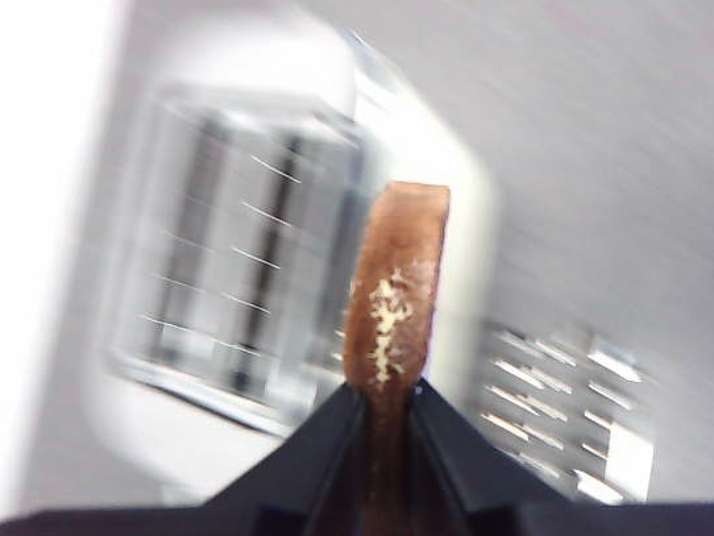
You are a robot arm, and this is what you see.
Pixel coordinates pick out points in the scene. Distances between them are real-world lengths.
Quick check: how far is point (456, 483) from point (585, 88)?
Approximately 39.6 centimeters
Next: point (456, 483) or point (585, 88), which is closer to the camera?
Point (456, 483)
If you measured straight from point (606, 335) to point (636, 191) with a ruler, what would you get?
Approximately 9.7 centimeters
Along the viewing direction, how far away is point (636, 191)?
Approximately 39.0 centimeters
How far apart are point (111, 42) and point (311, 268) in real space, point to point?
Approximately 48.8 centimeters
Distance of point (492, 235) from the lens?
Approximately 43.6 centimeters
